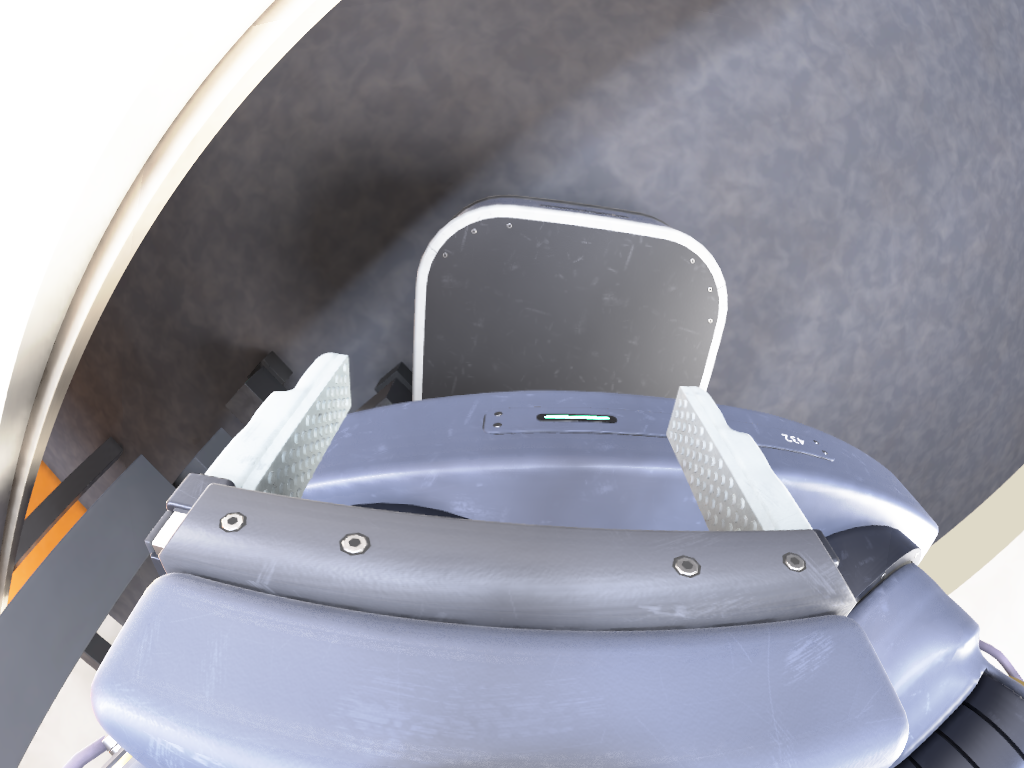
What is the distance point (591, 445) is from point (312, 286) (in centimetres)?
88.1

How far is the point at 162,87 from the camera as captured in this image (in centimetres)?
17.6

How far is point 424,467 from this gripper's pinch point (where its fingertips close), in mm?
90

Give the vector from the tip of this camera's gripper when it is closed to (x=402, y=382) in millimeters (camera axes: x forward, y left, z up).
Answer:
(834, 224, 7)

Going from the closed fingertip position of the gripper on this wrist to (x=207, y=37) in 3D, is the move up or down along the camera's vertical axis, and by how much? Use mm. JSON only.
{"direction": "up", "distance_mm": 176}

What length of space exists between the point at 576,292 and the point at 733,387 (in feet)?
1.798

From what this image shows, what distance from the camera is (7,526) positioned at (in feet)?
1.271

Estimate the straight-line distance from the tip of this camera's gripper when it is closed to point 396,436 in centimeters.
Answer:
12.1

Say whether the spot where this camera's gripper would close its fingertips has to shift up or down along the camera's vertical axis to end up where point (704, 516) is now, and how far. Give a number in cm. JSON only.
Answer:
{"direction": "down", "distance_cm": 3.3}

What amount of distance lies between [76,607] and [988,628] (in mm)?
2704

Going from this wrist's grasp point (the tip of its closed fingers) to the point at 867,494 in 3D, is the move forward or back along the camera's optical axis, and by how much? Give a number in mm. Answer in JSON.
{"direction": "forward", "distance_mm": 76}

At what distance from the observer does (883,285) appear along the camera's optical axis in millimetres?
920

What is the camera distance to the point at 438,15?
0.726 metres

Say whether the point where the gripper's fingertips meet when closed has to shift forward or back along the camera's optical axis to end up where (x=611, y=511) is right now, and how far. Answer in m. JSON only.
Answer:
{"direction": "forward", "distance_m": 0.077}

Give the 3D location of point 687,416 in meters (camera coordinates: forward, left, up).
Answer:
(0.150, -0.056, -0.010)

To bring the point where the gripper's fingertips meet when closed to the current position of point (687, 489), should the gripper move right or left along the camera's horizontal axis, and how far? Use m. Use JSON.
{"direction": "right", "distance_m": 0.088}

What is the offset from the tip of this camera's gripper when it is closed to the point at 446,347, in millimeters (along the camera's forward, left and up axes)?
(582, 100, 59)

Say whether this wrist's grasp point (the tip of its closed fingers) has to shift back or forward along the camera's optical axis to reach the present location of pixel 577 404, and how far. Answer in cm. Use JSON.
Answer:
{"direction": "forward", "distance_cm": 11.6}

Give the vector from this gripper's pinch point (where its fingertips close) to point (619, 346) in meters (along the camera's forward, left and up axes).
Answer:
(0.576, -0.163, 0.061)

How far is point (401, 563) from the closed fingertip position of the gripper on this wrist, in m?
0.101
